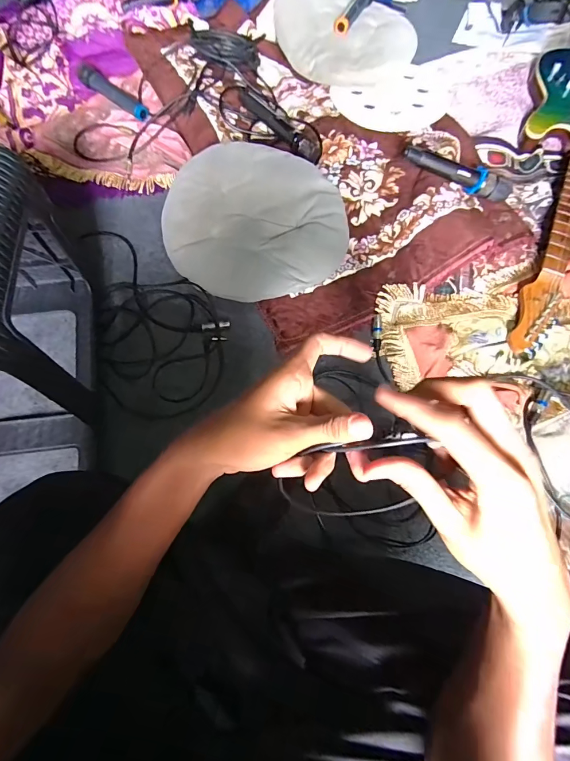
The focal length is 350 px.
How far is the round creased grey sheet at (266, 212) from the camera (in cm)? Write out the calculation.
Edges: (160, 221), (348, 222)
Real size across the line of sight ≈ 38.6 cm
Size in the image = √((348 - 160)² + (222 - 221)²) = 188 px
Distance = focal length × real size / size in the image = 350 × 38.6 / 188 = 71.9 cm
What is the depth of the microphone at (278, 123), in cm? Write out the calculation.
Edges: (241, 101), (322, 151)
Real size across the line of sight ≈ 22.7 cm
Size in the image = √((322 - 241)² + (151 - 101)²) = 95 px
Distance = focal length × real size / size in the image = 350 × 22.7 / 95 = 83.6 cm
